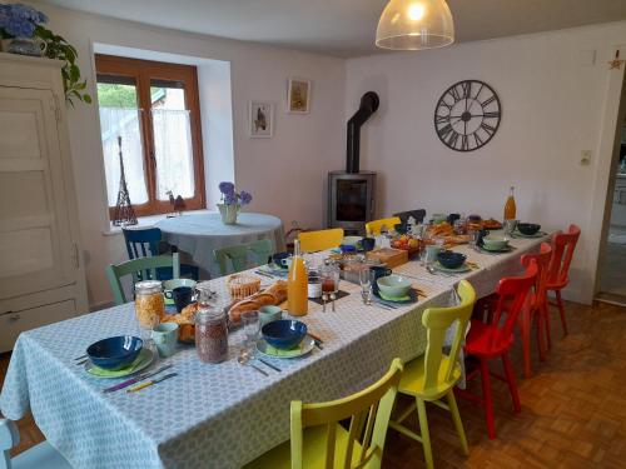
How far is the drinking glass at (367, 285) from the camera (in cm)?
173.4
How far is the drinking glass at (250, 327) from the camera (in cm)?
131.0
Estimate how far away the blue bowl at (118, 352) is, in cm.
122.5
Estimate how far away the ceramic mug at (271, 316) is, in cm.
144.3
